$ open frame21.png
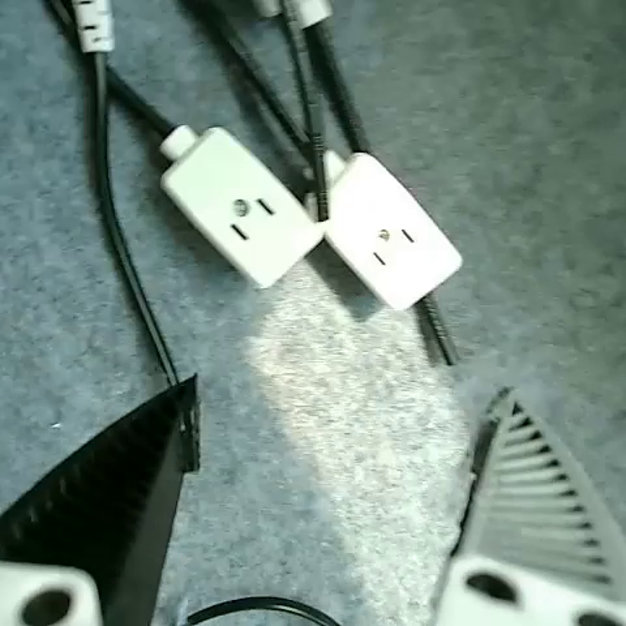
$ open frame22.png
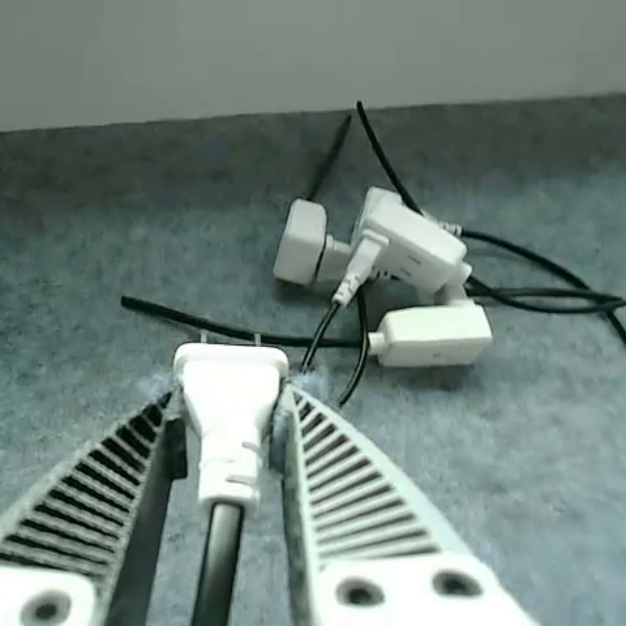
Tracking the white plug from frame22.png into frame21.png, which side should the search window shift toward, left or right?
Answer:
left
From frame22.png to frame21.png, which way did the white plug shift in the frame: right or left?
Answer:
left
